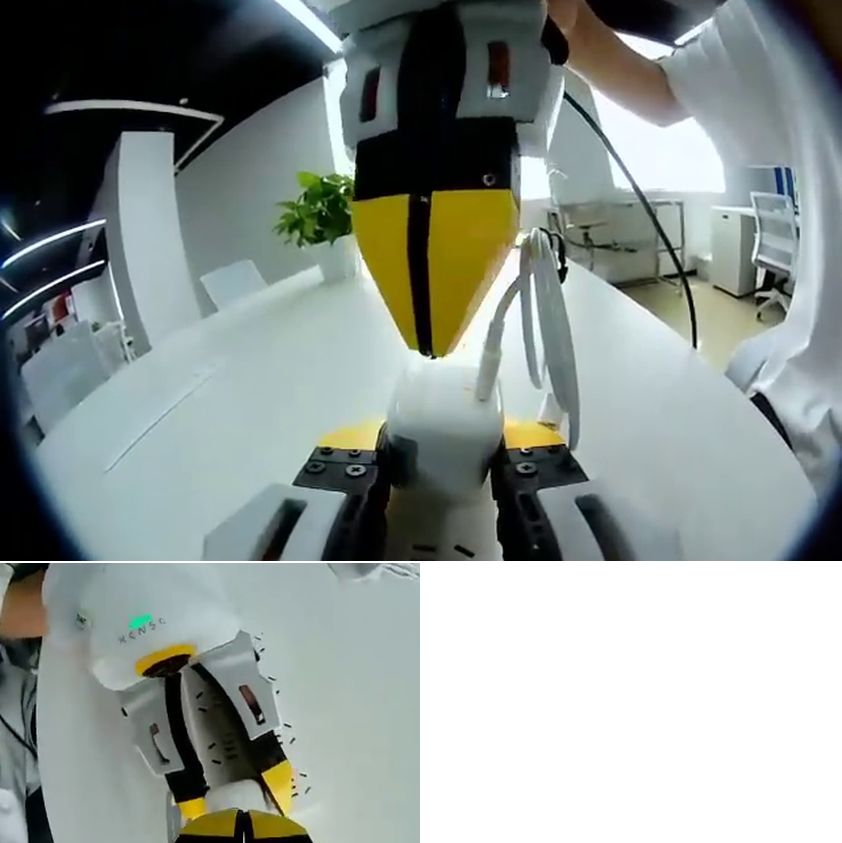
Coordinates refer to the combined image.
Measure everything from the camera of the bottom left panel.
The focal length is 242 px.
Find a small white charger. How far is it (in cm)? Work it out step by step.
Position in the image: (241, 799)
Endpoints: (205, 796), (264, 796)
Size in pixels = 264 − 205 = 59 px
Real size ≈ 3.7 cm
Depth = focal length × real size / size in pixels = 242 × 3.7 / 59 = 15.2 cm
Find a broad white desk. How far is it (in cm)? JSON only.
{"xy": [392, 721], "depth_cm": 25.7}
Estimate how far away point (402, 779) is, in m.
0.236
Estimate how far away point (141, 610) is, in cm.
7.5
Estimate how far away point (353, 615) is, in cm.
30.0
